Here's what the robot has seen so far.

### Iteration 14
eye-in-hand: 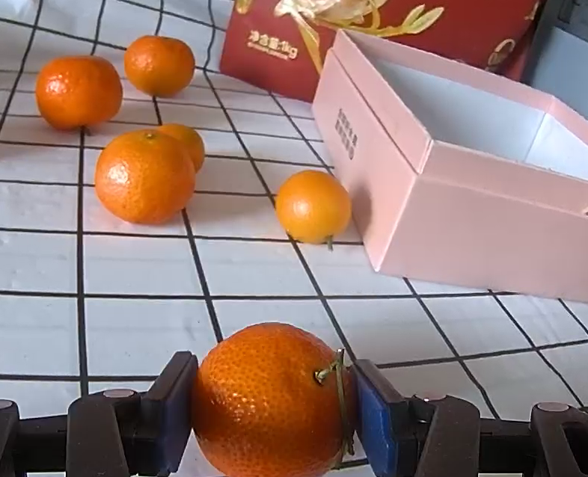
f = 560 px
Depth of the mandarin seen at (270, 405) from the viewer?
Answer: 4.7 inches
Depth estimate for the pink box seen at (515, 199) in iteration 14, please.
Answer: 9.3 inches
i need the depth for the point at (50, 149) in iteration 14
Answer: 10.5 inches

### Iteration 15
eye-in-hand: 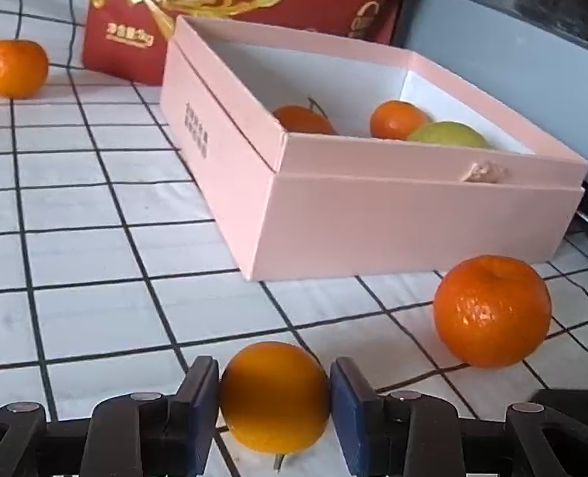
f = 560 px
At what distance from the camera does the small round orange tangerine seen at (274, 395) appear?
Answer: 5.3 inches
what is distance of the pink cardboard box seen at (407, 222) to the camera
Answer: 9.7 inches
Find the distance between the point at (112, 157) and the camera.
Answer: 11.7 inches
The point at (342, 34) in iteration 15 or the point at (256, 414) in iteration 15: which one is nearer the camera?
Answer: The point at (256, 414) in iteration 15

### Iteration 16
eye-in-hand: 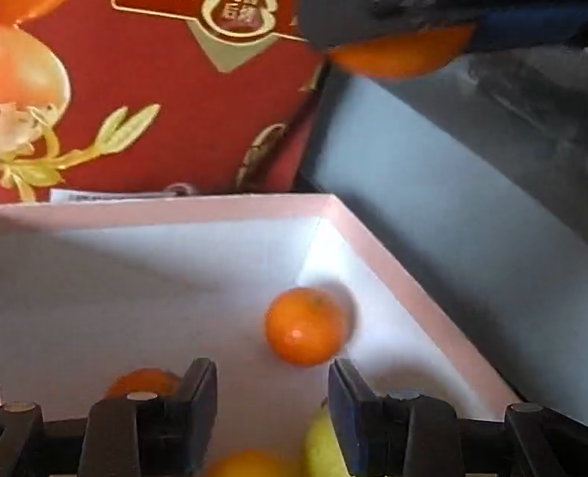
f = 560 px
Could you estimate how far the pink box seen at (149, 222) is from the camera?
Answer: 10.1 inches
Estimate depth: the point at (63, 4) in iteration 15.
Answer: 16.0 inches
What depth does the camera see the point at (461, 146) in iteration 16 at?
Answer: 11.4 inches
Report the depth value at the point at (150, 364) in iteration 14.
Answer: 6.7 inches
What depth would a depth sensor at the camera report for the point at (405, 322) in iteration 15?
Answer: 9.3 inches
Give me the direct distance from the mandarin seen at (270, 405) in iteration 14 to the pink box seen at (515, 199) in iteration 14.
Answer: 6.5 inches
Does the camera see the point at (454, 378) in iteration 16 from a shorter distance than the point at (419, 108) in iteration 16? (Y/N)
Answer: Y
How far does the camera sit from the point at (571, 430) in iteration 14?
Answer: 3.3 inches
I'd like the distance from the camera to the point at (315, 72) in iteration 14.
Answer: 16.1 inches
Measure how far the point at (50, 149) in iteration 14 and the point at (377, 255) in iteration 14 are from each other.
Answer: 6.8 inches
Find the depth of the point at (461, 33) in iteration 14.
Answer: 15.7 inches
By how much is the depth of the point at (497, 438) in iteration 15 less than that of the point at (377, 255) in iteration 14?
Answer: 6.3 inches
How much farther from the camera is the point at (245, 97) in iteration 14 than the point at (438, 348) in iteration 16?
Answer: 5.6 inches
